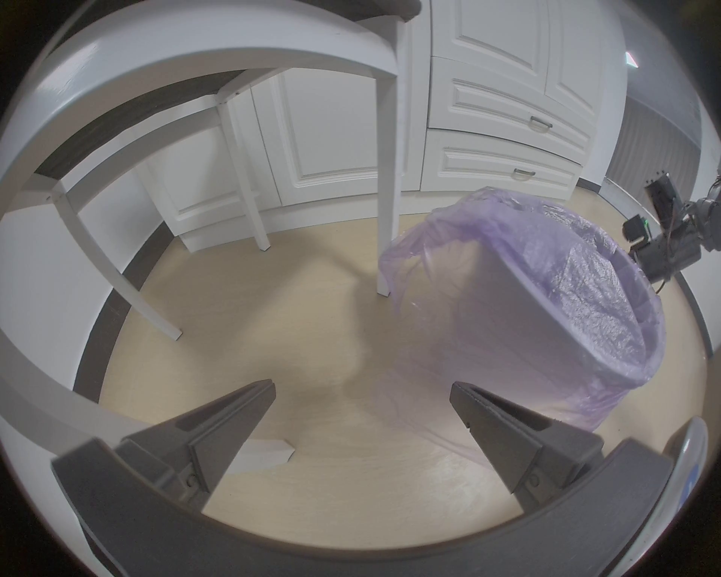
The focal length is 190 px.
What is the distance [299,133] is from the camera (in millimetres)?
367

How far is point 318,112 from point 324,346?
500 mm

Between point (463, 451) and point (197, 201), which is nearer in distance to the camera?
point (463, 451)

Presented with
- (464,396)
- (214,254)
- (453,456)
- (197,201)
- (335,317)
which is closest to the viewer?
(464,396)

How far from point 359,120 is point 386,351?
1.655ft

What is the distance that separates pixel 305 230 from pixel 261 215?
0.141 m

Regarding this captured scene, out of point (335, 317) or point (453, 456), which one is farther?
point (335, 317)

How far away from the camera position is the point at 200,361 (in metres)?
0.312

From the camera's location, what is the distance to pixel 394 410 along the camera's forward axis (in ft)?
0.846

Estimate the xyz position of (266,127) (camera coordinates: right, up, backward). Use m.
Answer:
(-0.216, 0.371, -0.339)

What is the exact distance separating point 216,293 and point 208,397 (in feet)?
0.856

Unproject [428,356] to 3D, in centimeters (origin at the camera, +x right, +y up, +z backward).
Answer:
(11.4, -11.4, -30.9)

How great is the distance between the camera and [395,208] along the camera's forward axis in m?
0.264

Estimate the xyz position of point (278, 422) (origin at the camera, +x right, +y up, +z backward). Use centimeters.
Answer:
(-12.6, -20.5, -25.0)

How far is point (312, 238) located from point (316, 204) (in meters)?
0.102

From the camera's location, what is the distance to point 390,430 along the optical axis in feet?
0.786

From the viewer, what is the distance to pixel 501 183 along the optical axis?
0.519 m

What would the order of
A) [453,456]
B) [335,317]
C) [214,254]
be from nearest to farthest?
[453,456], [335,317], [214,254]

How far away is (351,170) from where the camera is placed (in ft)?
1.521

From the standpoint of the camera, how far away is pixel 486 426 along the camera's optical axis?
0.059 metres

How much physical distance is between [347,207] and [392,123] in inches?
14.95

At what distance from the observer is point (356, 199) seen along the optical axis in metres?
0.537
